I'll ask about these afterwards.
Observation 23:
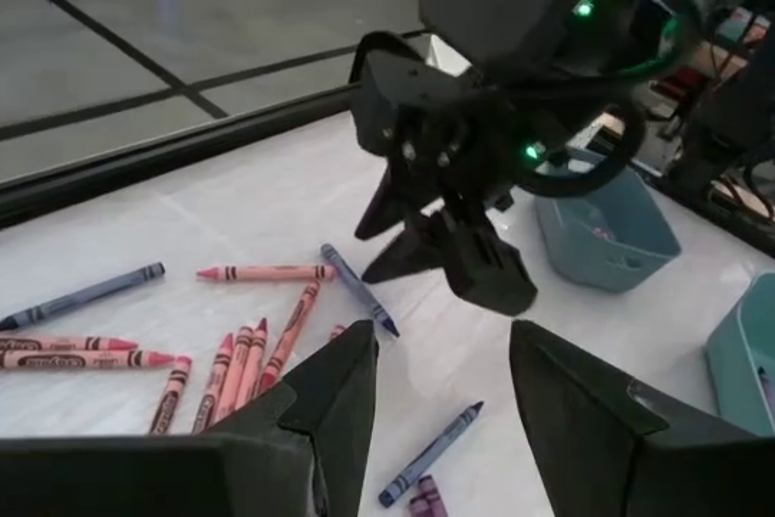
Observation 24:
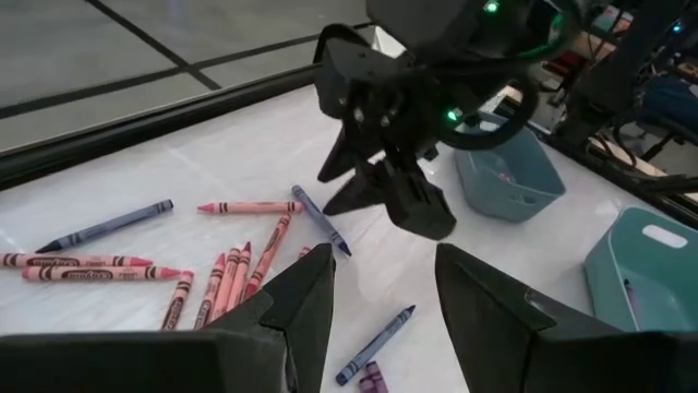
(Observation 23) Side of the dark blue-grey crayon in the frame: left.
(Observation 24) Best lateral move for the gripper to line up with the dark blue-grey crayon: left.
